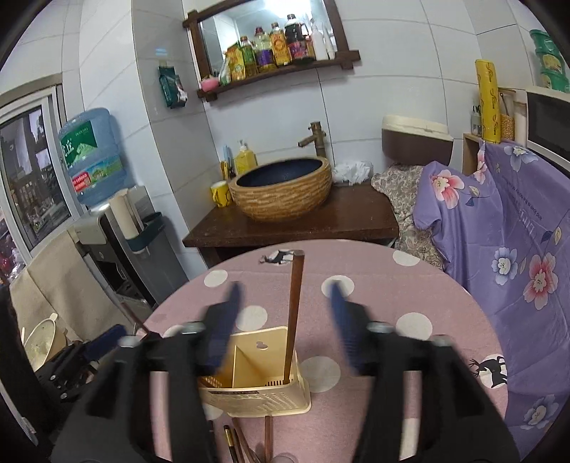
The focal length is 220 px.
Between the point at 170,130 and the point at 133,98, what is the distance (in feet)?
0.74

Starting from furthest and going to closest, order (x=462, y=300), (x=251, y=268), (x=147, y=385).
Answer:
(x=251, y=268) > (x=462, y=300) > (x=147, y=385)

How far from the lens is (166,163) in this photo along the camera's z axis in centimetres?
73.9

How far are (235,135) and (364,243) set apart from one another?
816 millimetres

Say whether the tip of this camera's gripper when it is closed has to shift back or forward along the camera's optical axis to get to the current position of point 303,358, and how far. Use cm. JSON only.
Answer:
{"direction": "forward", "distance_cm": 19.4}

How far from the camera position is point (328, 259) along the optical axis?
1.754ft

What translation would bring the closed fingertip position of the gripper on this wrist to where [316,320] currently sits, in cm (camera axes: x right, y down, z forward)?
(5.7, 13.4, 25.7)

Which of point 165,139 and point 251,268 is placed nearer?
point 251,268

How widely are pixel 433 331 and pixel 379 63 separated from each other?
3.232 ft

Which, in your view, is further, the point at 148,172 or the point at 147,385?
the point at 148,172

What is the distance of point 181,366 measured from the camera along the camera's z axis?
5.8 cm

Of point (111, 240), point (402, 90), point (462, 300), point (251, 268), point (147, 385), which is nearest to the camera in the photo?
point (147, 385)

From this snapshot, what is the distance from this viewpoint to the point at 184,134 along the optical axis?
2.695ft

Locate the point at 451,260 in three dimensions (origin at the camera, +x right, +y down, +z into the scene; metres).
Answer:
(0.467, 0.086, 0.485)

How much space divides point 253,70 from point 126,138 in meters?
0.61

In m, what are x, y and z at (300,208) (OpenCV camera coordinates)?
(0.047, -0.069, 0.700)

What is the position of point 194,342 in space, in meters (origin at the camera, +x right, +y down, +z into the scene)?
(-0.036, 0.044, 0.072)

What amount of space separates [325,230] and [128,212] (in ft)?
2.20

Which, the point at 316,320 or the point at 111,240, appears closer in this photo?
the point at 316,320

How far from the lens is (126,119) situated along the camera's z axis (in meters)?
0.63

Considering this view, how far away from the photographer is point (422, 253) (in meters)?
0.57

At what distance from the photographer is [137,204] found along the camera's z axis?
757 millimetres

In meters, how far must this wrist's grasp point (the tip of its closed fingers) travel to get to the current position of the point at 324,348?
0.27

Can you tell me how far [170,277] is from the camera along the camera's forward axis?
924 mm

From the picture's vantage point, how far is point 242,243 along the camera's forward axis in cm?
73.2

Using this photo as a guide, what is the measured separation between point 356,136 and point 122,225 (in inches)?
40.31

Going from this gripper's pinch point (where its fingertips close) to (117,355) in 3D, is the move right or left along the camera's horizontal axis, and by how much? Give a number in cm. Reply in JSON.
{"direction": "left", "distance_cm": 6.7}
